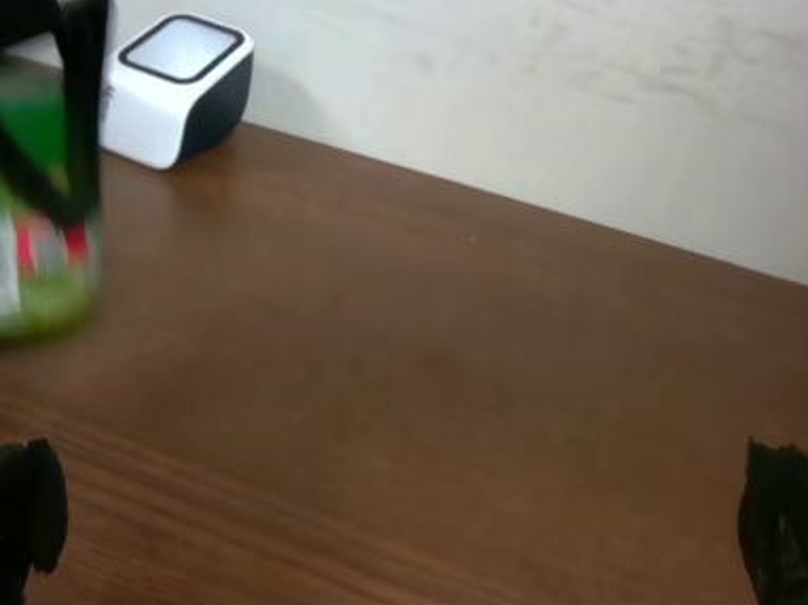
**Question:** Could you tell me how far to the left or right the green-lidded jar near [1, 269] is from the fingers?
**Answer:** Looks like 14.1 centimeters left.

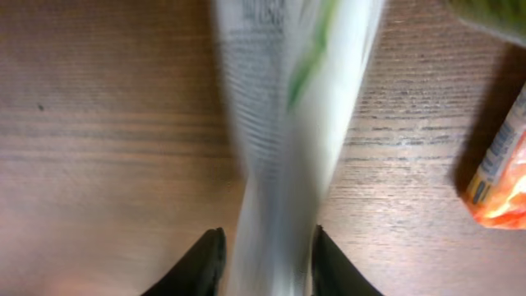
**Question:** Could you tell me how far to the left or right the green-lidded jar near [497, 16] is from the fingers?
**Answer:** Looks like 9.0 centimeters right.

